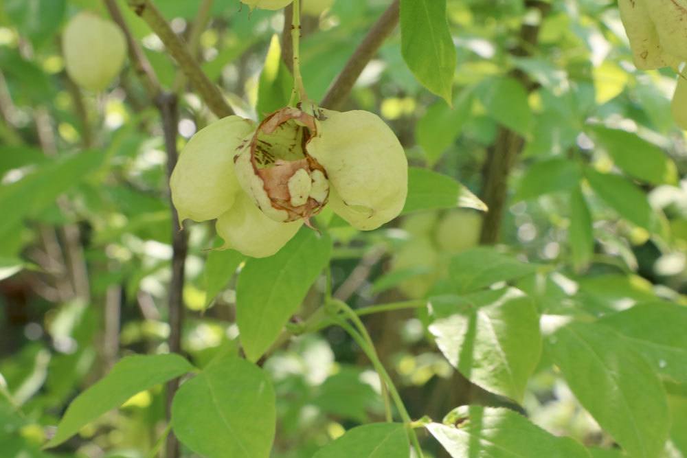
Tell me: the green leaf at pixel 118,389 or the pale yellow fruit at pixel 361,166, which is nearer the camera?
the pale yellow fruit

How far off is the green stem at pixel 371,345 from whoever took this picture (metres)?
roughly 0.396 m

real length of the pale yellow fruit at pixel 361,166 (metres)?
roughly 0.031 m

